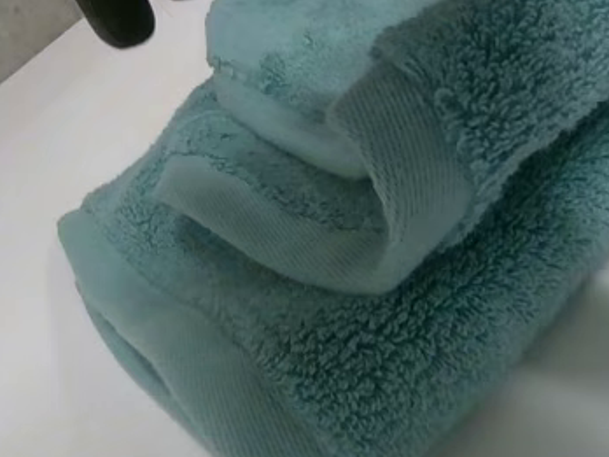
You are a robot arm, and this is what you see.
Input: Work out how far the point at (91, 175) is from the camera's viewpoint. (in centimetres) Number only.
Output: 35
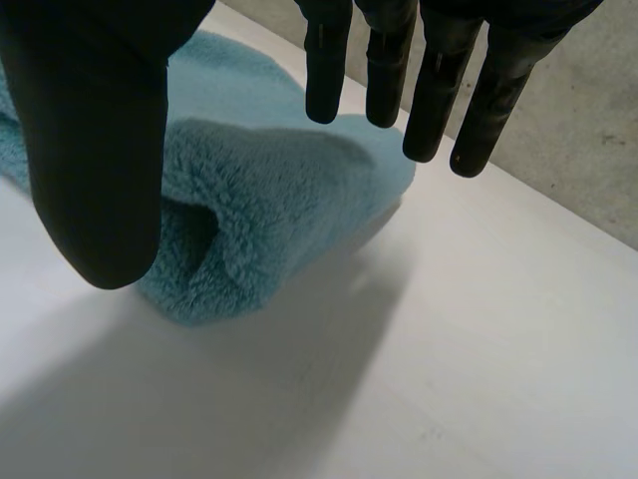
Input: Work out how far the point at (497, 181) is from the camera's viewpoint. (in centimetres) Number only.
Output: 54
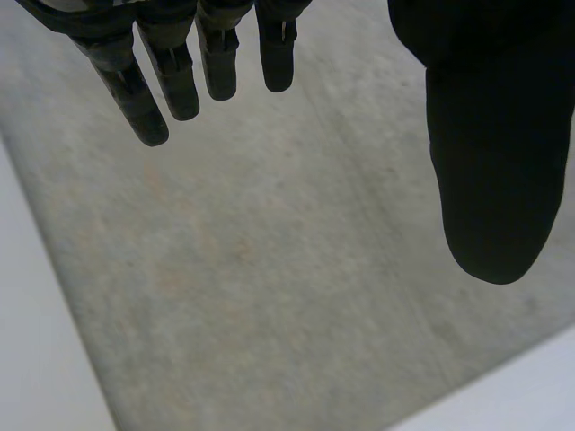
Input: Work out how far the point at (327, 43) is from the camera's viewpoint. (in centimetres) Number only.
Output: 71
